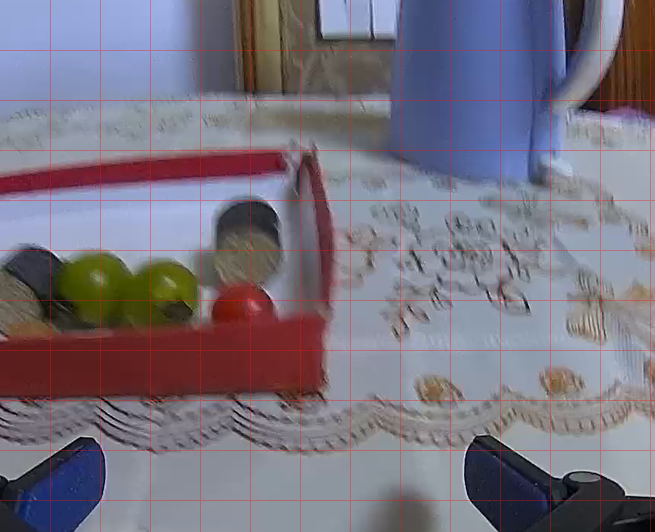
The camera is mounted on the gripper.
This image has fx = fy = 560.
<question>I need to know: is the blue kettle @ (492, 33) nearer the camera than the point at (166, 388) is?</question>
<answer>No</answer>
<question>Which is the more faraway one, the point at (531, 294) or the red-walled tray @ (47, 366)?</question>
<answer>point at (531, 294)</answer>
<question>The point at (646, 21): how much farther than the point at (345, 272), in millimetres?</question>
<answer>631</answer>
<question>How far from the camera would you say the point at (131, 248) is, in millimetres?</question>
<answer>311</answer>
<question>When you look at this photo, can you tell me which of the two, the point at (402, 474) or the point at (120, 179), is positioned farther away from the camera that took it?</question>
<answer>point at (120, 179)</answer>
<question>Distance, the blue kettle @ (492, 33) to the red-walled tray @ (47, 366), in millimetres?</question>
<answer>353</answer>
